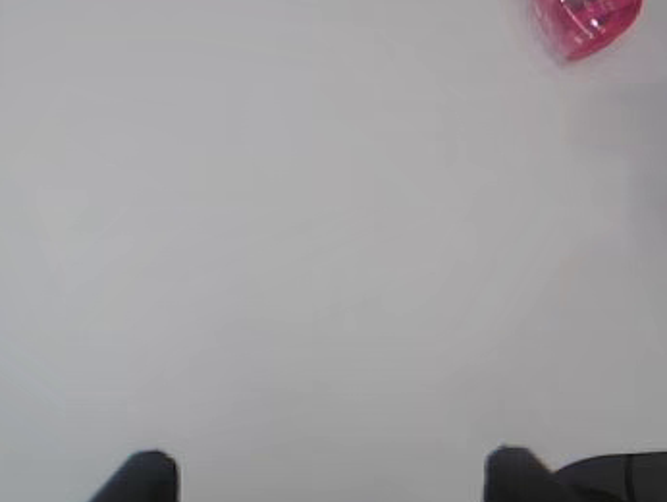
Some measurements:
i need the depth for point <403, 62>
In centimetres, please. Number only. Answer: 37.5
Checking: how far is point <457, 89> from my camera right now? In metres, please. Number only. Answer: 0.376
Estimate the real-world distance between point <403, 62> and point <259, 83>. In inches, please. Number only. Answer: 2.3
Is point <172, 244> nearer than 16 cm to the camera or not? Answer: Nope
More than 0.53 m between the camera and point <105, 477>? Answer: Nope
